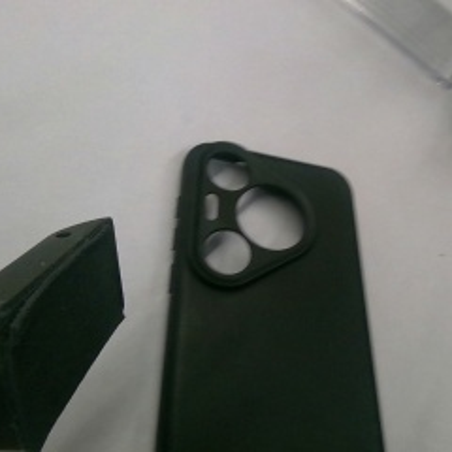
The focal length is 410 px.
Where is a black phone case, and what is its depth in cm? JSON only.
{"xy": [268, 381], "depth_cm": 13.6}
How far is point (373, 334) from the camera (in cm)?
17.1
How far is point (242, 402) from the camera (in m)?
0.130
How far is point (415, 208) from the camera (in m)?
0.214
